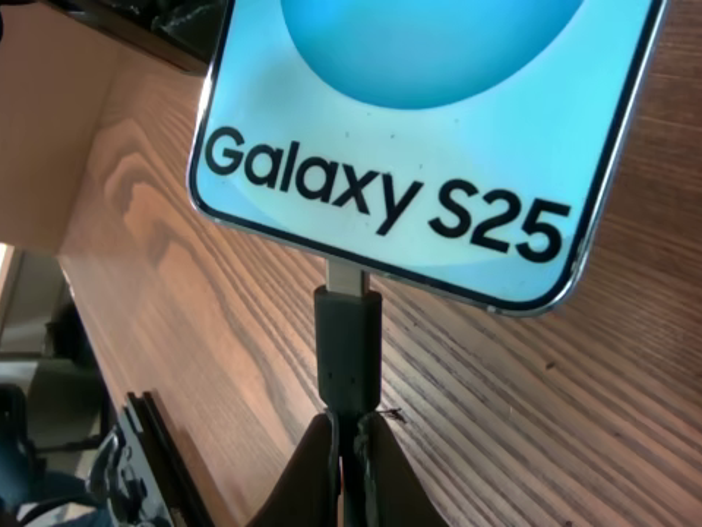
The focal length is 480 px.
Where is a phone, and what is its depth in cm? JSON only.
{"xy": [411, 123], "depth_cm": 7.4}
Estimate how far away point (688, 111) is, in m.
0.15
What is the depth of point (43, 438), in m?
2.05
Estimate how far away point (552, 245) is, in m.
0.07
